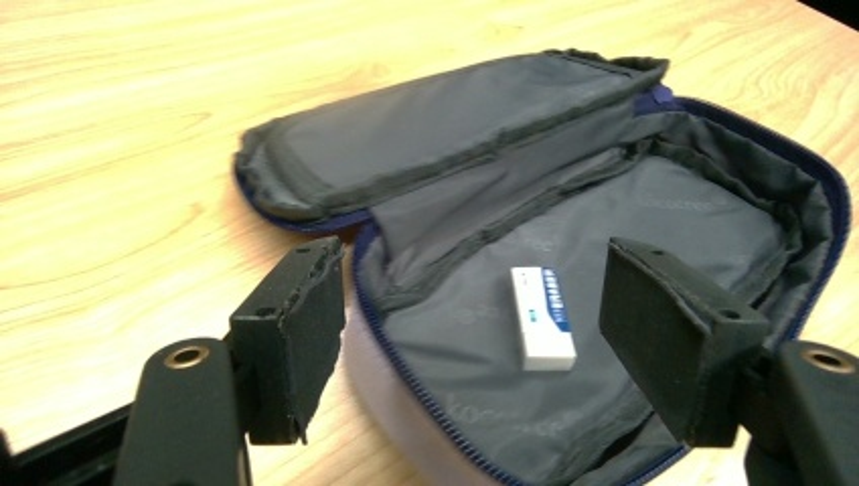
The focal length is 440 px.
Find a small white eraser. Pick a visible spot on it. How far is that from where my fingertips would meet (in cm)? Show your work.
Where the fingertips would meet: at (467, 272), depth ≈ 11.4 cm
Small white eraser: at (541, 310), depth ≈ 16.9 cm
Forward = object depth − fingertip depth = 16.9 − 11.4 = 5.5 cm
Right of the fingertips ≈ 3.4 cm
Down from the fingertips ≈ 1.8 cm
Straight-line distance = √(forward² + right² + down²) = √(5.5² + 3.4² + 1.8²) = 6.7 cm
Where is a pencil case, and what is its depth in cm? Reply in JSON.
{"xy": [517, 156], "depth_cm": 19.7}
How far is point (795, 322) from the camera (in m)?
0.139
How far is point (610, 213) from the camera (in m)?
0.218
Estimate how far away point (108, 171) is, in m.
0.210
